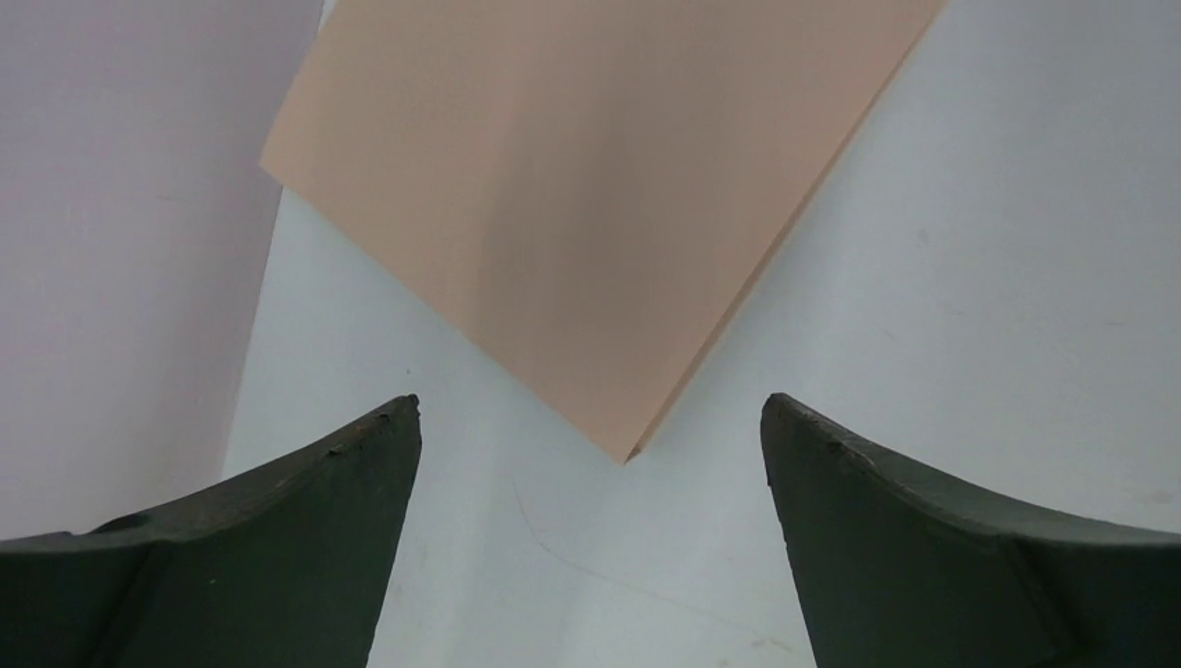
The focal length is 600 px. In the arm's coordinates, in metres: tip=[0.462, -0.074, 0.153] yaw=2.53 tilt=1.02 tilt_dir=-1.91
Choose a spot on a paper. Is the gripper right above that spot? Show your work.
Paper: at (567, 152)
Where the gripper would land: (713, 399)
Error right in the image ≈ -0.070 m
Error up in the image ≈ 0.127 m
Image right, in the arm's axes = (cos(yaw), sin(yaw)) = (cos(2.53), sin(2.53)) = (-0.819, 0.574)
Image up, in the arm's axes = (-sin(yaw), cos(yaw)) = (-0.574, -0.819)
Move = error right × image right + error up × image up = -0.070 × (-0.819, 0.574) + 0.127 × (-0.574, -0.819) = (-0.016, -0.144) m
Target = tip + move = (0.462, -0.074) + (-0.016, -0.144) = (0.446, -0.218) m
Distance to move = √((-0.016)² + (-0.144)²) = 0.145 m
Lined up (within 0.02 m)? 0.145 ≥ 0.02, so no
